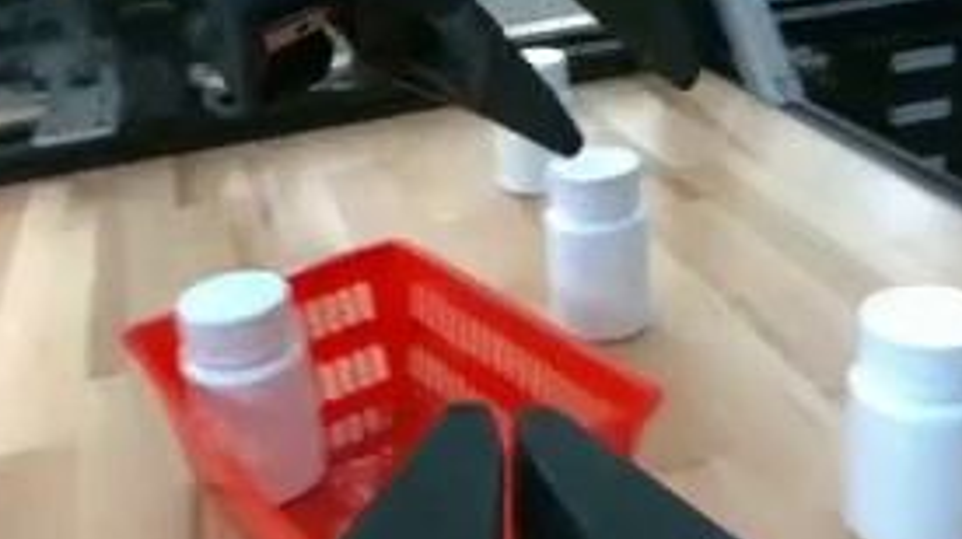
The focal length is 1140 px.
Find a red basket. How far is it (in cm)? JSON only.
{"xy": [428, 344], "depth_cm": 41.0}
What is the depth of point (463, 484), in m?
0.085
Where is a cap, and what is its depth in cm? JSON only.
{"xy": [232, 313], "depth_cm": 35.9}
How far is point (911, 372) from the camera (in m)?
0.310
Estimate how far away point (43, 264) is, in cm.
58.8
